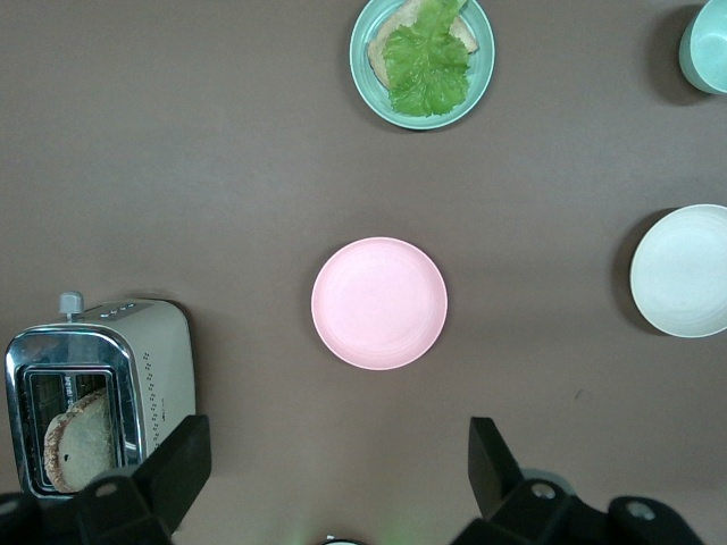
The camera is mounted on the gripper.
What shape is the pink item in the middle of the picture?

It is round.

How far off is the spot seen at column 682, row 269 from whoever took this picture in m?

Approximately 0.655 meters.

Of the pink plate seen at column 378, row 303 and the point at column 557, row 510, which has the smaller depth?

The point at column 557, row 510 is in front.

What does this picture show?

A black gripper is over a grey surface with a toaster holding a slice of bread, several plates, one with bread and lettuce on it, and part of a light teal dish.

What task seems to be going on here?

Making toast or a sandwich

Distance of the pink plate seen at column 378, row 303 relative to the spot seen at column 682, row 269 in m?

Looks like 0.458 meters.

